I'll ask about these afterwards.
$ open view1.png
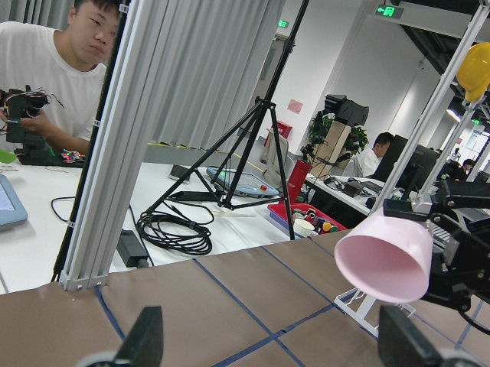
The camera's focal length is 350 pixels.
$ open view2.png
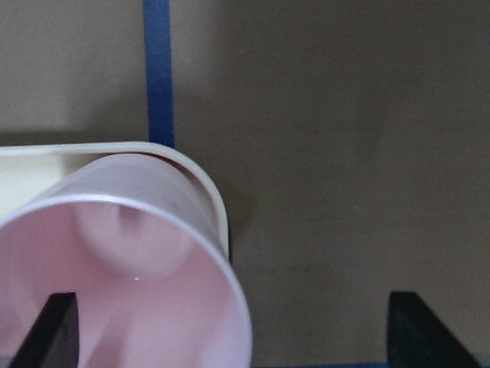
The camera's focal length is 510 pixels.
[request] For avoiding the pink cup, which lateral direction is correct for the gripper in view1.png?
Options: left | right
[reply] left
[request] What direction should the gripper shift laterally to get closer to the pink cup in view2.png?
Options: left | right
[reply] left
